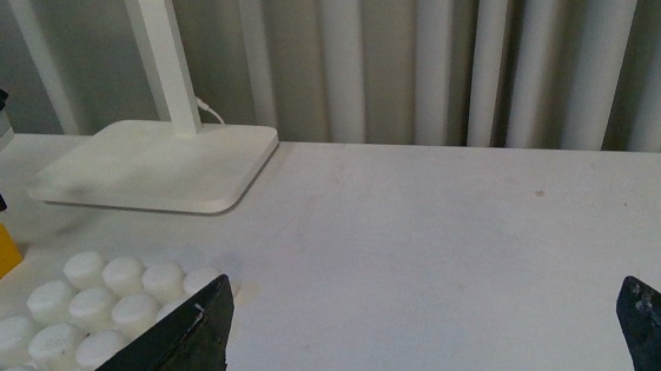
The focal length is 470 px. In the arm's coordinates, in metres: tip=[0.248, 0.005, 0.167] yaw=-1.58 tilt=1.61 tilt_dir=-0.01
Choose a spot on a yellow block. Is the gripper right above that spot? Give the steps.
Yellow block: at (12, 256)
Going straight down, the gripper lands: below the image
Gap right in the image ≈ -0.298 m
Gap up in the image ≈ 0.213 m
Image right, in the arm's axes = (cos(yaw), sin(yaw)) = (cos(-1.58), sin(-1.58)) = (-0.009, -1.000)
Image up, in the arm's axes = (-sin(yaw), cos(yaw)) = (1.000, -0.009)
Move = gap right × image right + gap up × image up = -0.298 × (-0.009, -1.000) + 0.213 × (1.000, -0.009) = (0.216, 0.296) m
Target = tip + move = (0.248, 0.005) + (0.216, 0.296) = (0.464, 0.301) m
Length of the move = √(0.216² + 0.296²) = 0.366 m
Lined up (within 0.02 m)? 0.366 ≥ 0.02, so no
